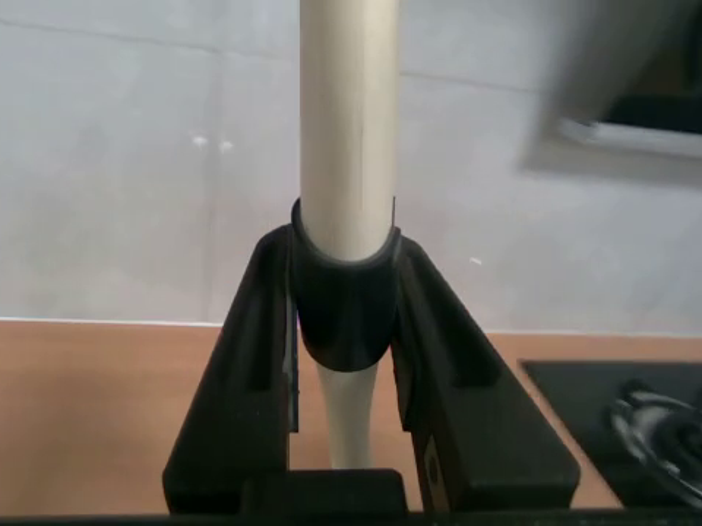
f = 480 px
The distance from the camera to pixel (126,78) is 20.8 inches.
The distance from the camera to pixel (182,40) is 20.6 inches.
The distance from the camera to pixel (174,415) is 21.7 inches.
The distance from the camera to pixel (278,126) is 24.0 inches.
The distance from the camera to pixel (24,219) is 23.0 inches.
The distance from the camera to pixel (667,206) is 28.3 inches.
